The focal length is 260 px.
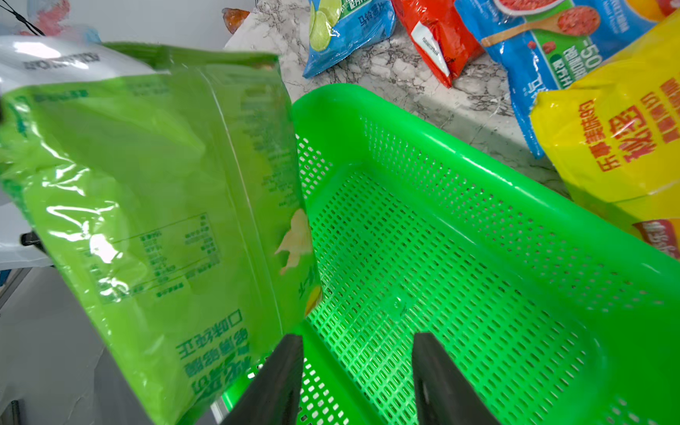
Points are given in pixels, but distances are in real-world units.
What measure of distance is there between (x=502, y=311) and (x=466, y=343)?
0.043 meters

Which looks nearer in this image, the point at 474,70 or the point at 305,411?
the point at 305,411

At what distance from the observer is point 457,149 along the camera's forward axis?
189mm

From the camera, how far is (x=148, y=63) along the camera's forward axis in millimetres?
119

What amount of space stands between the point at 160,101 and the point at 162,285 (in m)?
0.079

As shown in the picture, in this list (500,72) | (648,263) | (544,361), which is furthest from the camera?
(500,72)

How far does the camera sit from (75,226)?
0.359ft

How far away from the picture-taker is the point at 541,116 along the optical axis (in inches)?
7.21

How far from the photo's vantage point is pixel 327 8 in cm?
33.6

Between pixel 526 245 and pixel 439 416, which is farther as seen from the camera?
pixel 526 245

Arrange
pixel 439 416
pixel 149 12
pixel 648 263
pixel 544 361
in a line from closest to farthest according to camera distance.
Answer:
pixel 439 416 < pixel 648 263 < pixel 544 361 < pixel 149 12

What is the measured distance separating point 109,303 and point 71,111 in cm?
7.5

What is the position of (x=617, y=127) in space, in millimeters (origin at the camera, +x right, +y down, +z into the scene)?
(181, -52, 159)

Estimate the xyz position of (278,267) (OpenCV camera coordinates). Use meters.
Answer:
(-0.038, 0.032, 0.169)

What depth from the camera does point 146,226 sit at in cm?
12.0

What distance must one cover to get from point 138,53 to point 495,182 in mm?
215

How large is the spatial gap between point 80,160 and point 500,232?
0.857 feet

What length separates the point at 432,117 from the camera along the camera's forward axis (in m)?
0.309

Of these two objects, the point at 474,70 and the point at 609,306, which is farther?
the point at 474,70

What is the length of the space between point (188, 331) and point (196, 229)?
0.047 metres

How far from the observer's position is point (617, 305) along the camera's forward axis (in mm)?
165

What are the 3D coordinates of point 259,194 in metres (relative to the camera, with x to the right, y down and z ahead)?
(-0.047, -0.010, 0.155)

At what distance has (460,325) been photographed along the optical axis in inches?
9.53
